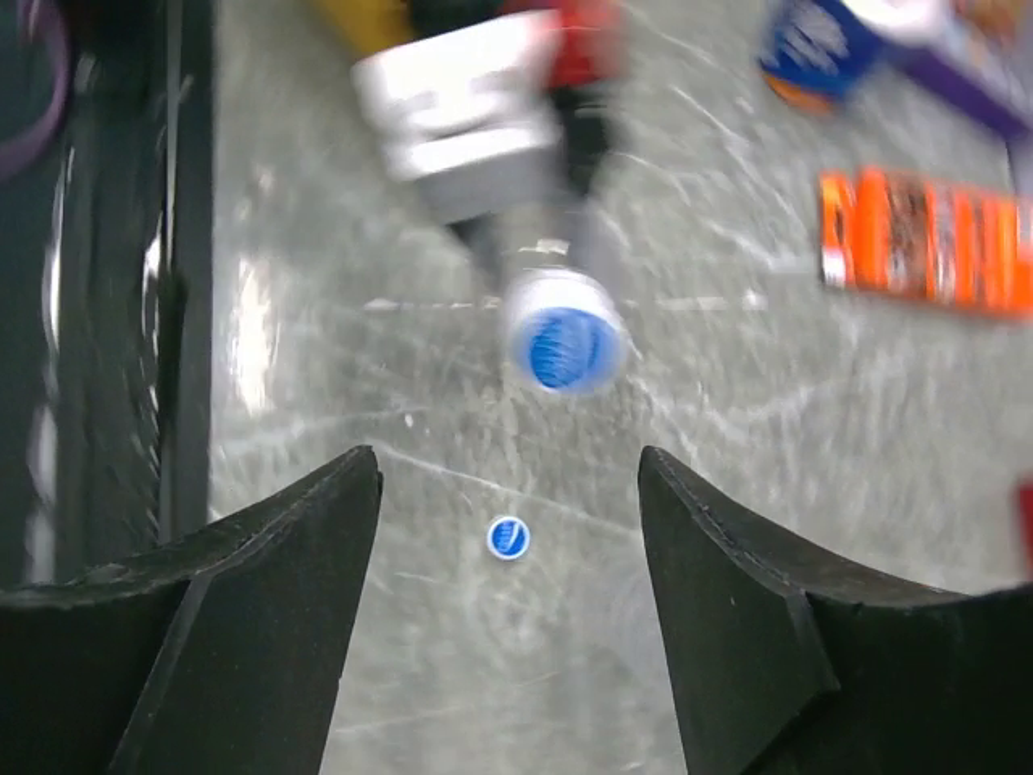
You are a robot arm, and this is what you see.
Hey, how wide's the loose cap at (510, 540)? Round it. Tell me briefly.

3 centimetres wide.

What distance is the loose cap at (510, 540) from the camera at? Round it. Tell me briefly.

44 centimetres or so.

